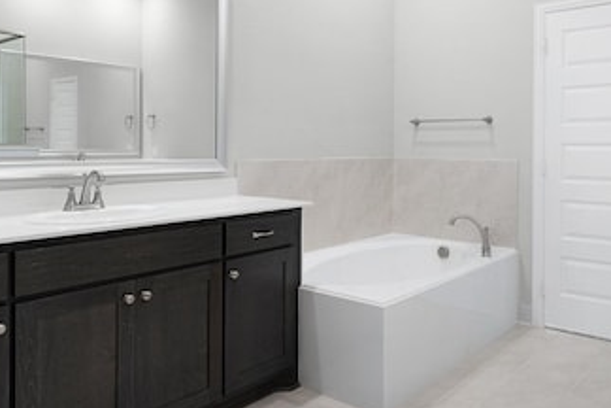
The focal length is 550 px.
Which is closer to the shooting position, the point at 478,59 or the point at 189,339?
the point at 189,339

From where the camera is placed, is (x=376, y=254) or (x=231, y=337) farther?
(x=376, y=254)

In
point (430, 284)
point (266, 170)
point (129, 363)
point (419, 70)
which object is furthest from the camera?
point (419, 70)

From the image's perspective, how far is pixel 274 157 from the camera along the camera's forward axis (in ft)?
10.6

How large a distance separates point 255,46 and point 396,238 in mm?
1632

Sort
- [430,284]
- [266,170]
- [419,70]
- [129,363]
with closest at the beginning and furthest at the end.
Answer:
[129,363], [430,284], [266,170], [419,70]

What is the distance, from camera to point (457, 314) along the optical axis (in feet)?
9.37

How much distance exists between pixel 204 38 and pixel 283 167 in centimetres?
84

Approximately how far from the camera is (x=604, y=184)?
119 inches

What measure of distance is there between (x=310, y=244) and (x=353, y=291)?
36.2 inches

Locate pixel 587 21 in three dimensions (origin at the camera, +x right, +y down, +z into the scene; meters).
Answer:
(1.69, -1.09, 2.99)

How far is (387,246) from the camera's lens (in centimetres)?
360

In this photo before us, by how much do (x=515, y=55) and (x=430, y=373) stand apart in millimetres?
2038

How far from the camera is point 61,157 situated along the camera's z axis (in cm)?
241

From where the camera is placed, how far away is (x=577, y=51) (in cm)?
304

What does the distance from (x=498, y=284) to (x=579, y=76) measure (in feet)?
4.44

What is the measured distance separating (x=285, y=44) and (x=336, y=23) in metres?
0.49

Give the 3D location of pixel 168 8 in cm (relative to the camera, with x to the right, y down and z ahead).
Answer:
(-64, -94, 270)

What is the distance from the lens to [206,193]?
291 centimetres

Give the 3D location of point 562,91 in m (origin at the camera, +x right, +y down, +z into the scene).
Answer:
(1.59, -0.69, 3.13)

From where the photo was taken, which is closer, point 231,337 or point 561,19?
point 231,337

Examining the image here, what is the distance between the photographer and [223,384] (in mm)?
2380

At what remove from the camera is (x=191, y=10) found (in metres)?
2.77
